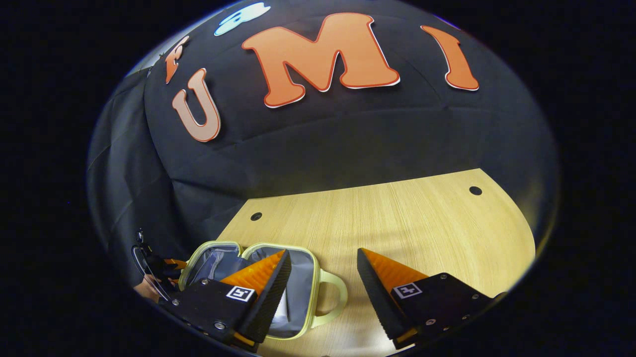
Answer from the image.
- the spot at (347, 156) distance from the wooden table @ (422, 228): 0.333 m.
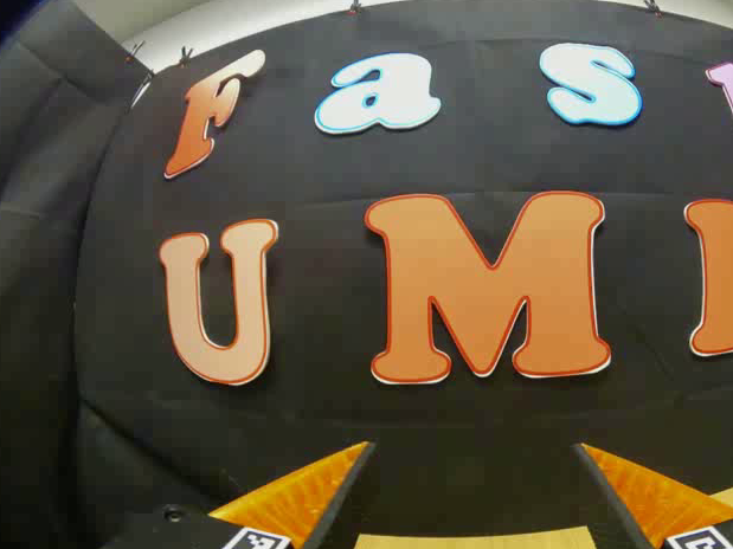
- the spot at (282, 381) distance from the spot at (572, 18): 1.081 m.
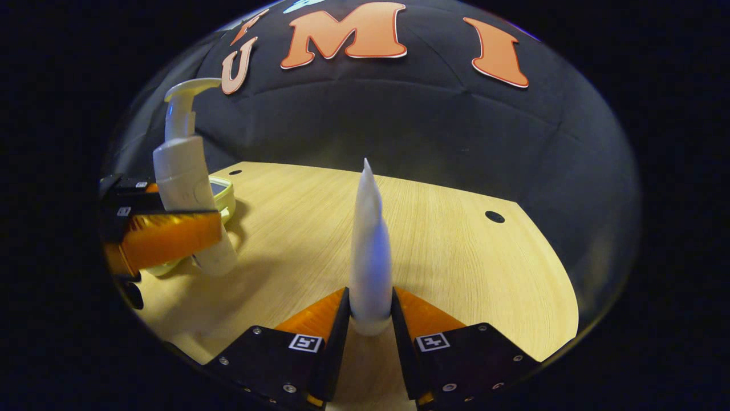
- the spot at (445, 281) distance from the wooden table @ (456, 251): 0.076 m.
